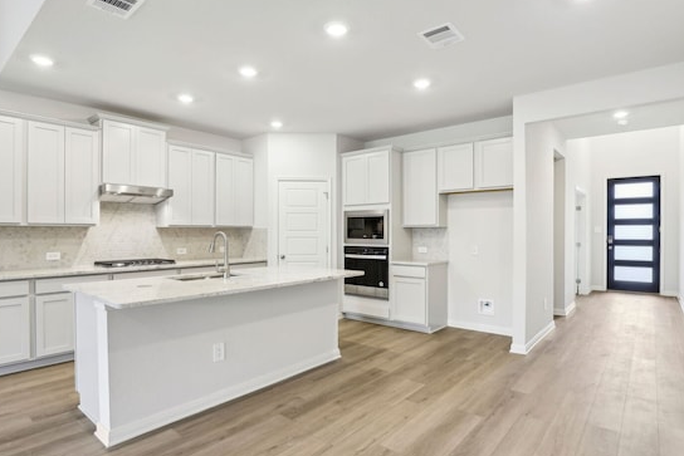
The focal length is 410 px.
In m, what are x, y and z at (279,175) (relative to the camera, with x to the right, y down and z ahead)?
(-0.88, -0.74, 5.70)

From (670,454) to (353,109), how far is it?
3.90 meters

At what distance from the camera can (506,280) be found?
5044mm

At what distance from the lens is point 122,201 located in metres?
4.62

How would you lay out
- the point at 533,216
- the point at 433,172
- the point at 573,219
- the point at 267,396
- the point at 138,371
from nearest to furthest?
the point at 138,371
the point at 267,396
the point at 533,216
the point at 433,172
the point at 573,219

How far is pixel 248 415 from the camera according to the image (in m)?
2.76

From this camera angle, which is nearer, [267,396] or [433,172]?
[267,396]

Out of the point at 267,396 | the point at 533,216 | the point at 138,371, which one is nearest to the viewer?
the point at 138,371

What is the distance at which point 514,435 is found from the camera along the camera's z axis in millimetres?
2579

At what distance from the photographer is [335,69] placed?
350 cm

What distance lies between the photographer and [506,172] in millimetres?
4757

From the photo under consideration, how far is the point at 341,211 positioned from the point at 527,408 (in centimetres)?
351

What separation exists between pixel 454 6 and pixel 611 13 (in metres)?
1.00

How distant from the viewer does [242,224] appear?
5623 mm

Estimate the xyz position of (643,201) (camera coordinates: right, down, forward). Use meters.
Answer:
(5.98, -0.52, 8.41)

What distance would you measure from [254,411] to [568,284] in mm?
5513

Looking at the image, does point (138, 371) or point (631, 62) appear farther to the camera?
point (631, 62)

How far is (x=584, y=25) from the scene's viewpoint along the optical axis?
2799 mm

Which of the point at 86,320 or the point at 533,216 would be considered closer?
the point at 86,320

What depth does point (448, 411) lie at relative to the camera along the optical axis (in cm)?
290

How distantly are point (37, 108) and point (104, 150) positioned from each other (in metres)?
0.74

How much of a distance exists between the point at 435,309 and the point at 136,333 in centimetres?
368

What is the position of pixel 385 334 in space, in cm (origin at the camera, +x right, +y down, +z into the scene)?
(52, 130, 497)
